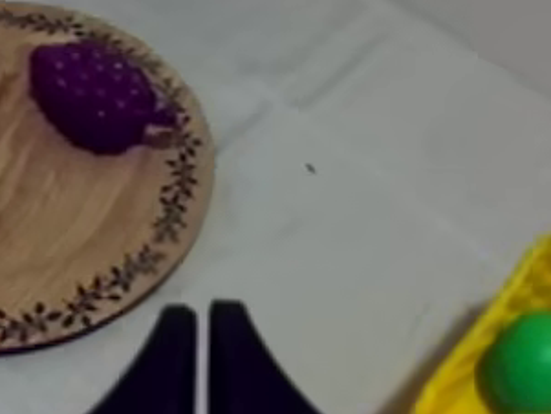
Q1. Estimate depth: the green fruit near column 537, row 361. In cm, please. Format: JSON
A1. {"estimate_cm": 39.6}

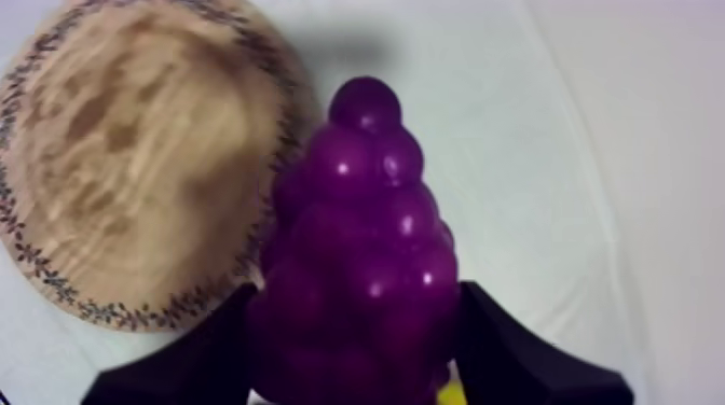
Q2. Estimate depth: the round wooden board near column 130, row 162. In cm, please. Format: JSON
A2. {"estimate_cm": 29.7}

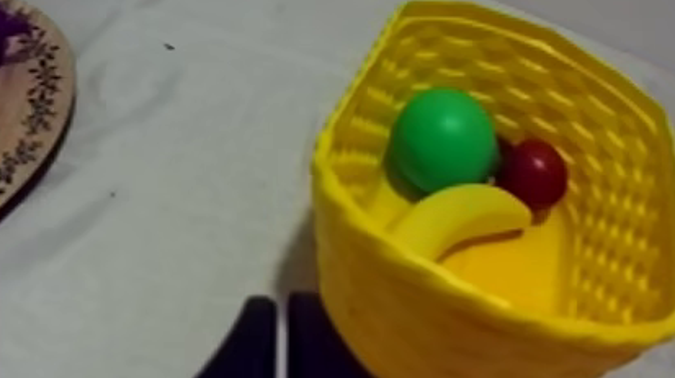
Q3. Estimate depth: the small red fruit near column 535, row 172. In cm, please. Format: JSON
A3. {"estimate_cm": 38.0}

